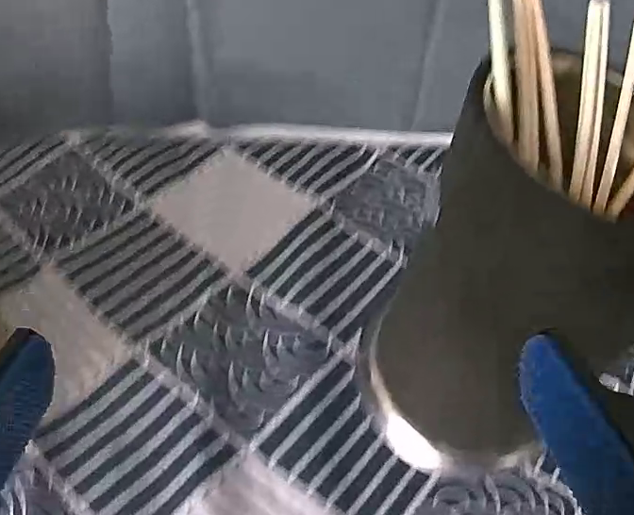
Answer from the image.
Question: What's farther from the viewpoint: point <520, 322> or point <592, 239>?
(A) point <520, 322> (B) point <592, 239>
Answer: A

Question: What's farther from the viewpoint: point <275, 238> or point <479, 243>?
(A) point <479, 243> (B) point <275, 238>
Answer: B

Question: What's farther from the viewpoint: point <165, 293> or point <294, 149>?
(A) point <165, 293> (B) point <294, 149>
Answer: B

Question: In three-dimensional space, how far apart are point <592, 239> and point <520, 322>?
(A) 4 centimetres (B) 9 centimetres (C) 6 centimetres (D) 12 centimetres
Answer: A

Question: How far does the camera sit from point <191, 504>?
(A) 11 centimetres (B) 24 centimetres (C) 16 centimetres (D) 34 centimetres
Answer: B

